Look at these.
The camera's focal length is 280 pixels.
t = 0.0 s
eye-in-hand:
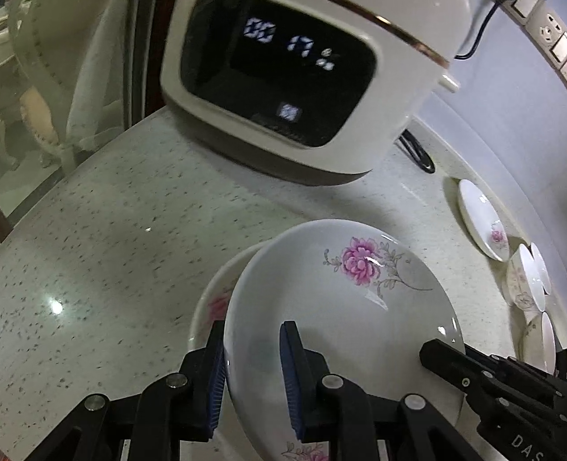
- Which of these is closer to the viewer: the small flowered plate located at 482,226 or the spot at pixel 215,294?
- the spot at pixel 215,294
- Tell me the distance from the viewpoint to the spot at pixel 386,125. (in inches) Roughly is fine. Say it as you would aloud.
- seven inches
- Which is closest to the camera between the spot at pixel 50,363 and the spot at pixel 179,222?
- the spot at pixel 50,363
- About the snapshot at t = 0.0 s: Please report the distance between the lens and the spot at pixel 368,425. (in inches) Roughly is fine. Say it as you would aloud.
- two inches
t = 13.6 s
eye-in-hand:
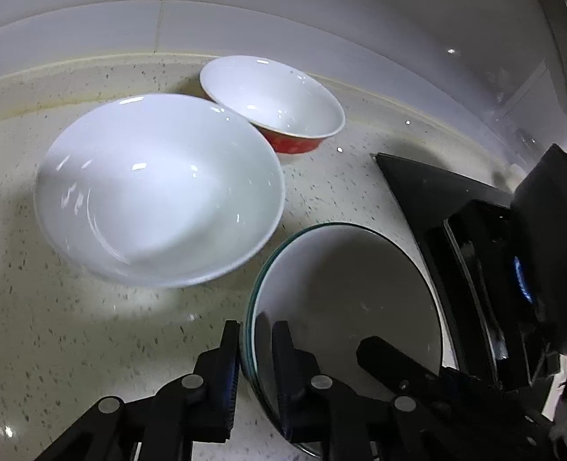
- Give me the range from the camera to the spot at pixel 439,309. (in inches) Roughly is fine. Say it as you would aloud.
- nine inches
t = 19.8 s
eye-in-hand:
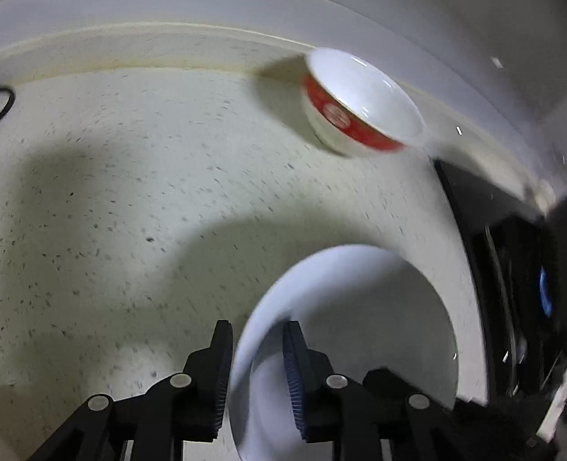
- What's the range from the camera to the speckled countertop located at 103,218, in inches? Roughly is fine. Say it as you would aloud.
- five inches
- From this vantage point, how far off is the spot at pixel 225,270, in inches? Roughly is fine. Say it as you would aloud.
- six inches
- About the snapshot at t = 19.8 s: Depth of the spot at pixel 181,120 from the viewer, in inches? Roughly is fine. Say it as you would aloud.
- seven inches
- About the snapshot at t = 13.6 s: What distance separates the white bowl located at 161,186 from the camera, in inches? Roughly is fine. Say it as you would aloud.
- seven inches
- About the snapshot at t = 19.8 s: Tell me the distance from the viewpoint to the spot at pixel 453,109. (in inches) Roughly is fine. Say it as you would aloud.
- eleven inches
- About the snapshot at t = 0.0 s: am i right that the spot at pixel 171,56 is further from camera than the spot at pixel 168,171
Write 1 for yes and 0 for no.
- 0
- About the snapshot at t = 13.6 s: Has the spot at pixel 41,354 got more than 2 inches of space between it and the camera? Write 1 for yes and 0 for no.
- 1
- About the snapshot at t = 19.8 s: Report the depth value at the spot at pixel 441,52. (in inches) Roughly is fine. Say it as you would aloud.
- eight inches
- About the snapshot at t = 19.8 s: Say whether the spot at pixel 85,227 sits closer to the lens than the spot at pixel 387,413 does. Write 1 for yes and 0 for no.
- 0
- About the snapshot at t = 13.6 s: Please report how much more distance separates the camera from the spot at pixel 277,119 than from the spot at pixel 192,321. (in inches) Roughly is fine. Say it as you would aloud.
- four inches
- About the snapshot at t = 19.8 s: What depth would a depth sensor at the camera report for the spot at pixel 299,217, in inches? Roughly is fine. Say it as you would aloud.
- seven inches
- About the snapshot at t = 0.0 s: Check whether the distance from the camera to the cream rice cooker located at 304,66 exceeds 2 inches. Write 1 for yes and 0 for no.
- 1
